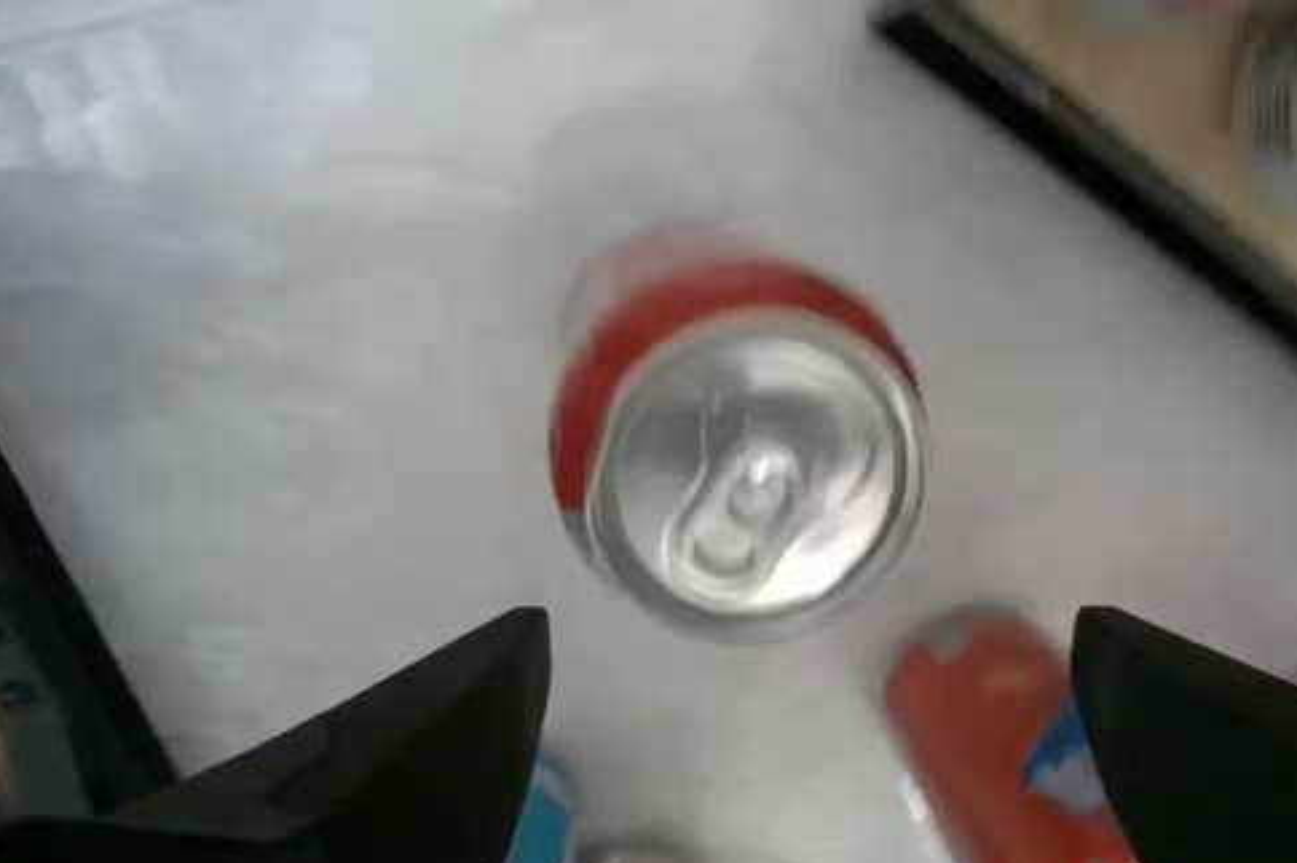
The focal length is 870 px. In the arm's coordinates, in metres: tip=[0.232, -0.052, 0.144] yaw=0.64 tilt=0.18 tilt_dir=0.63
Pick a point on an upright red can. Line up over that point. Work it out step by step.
Upright red can: pixel (743, 459)
Where the gripper would land: (756, 554)
Offset right in the image ≈ -0.002 m
Offset up in the image ≈ 0.015 m
Image right, in the arm's axes = (cos(yaw), sin(yaw)) = (cos(0.64), sin(0.64)) = (0.802, 0.597)
Image up, in the arm's axes = (-sin(yaw), cos(yaw)) = (-0.597, 0.802)
Move = offset right × image right + offset up × image up = -0.002 × (0.802, 0.597) + 0.015 × (-0.597, 0.802) = (-0.011, 0.011) m
Target = tip + move = (0.232, -0.052) + (-0.011, 0.011) = (0.221, -0.041) m
Length of the move = √((-0.011)² + 0.011²) = 0.016 m
Lined up before the move (within 0.02 m)? 0.016 < 0.02, so yes
